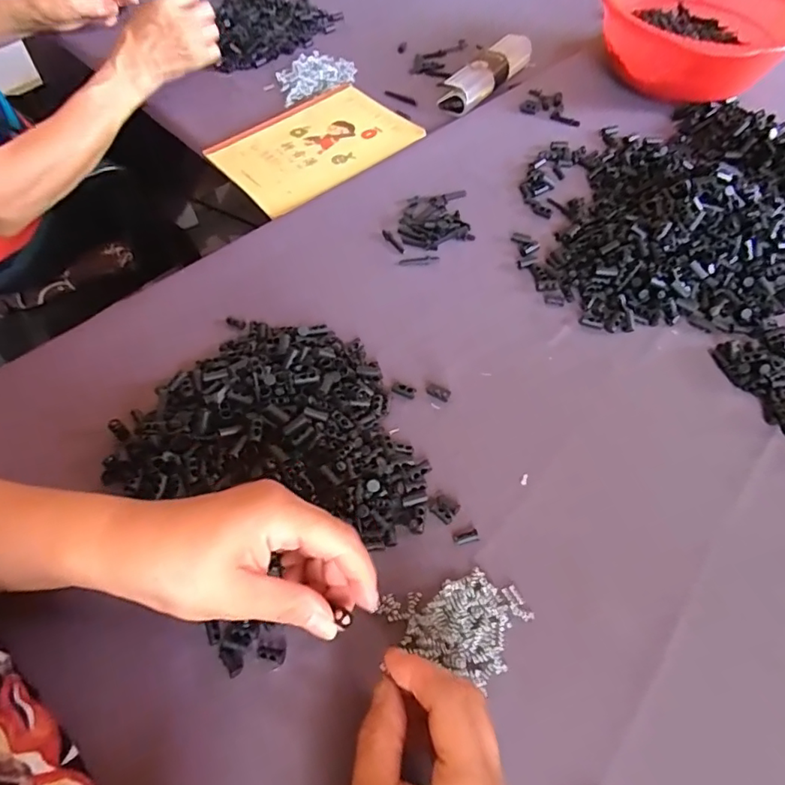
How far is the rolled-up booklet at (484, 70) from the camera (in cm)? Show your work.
Edge pixels: (440, 109), (529, 39)
Real size ≈ 14.3 cm
Size in the image = √((529 - 440)² + (109 - 39)²) = 113 px
Focal length ≈ 510 px
Distance = focal length × real size / size in the image = 510 × 14.3 / 113 = 64.5 cm
